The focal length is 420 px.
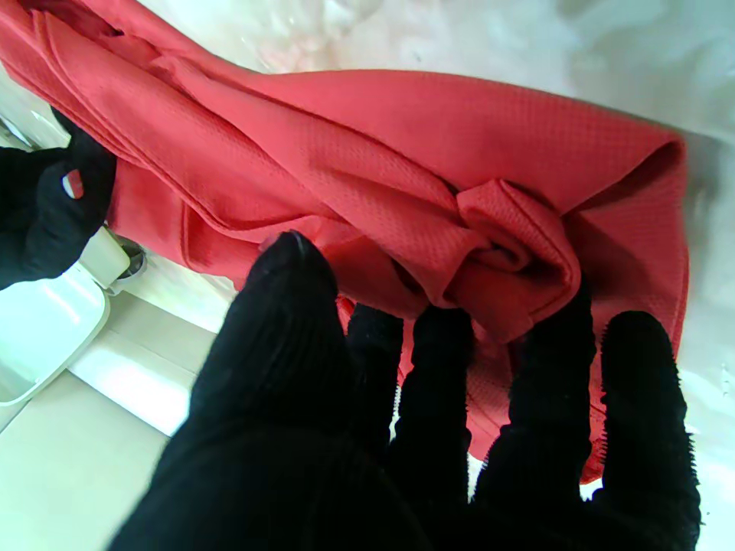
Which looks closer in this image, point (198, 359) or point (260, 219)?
point (260, 219)

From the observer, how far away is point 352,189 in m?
0.119

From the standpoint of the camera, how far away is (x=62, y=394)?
2.032 feet

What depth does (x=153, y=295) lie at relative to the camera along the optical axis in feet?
2.180

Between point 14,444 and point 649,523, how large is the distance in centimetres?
73.6

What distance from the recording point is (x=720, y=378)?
4.86 inches

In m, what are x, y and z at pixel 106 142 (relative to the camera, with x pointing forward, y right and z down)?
(0.189, -0.113, -0.058)

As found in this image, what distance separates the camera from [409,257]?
4.34 inches

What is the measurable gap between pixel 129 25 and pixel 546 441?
20.1 cm

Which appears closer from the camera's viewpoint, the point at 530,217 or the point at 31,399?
the point at 530,217

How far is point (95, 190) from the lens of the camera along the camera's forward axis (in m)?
0.200

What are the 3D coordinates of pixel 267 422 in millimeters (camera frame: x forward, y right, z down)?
(62, -14, 21)

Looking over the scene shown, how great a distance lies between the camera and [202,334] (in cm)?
64.1

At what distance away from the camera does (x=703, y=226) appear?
9.5 centimetres

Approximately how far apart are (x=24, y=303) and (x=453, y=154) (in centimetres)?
75.7

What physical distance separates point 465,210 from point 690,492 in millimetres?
84

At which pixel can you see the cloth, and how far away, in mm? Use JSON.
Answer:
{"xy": [436, 152], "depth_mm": 112}

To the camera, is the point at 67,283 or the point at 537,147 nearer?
the point at 537,147
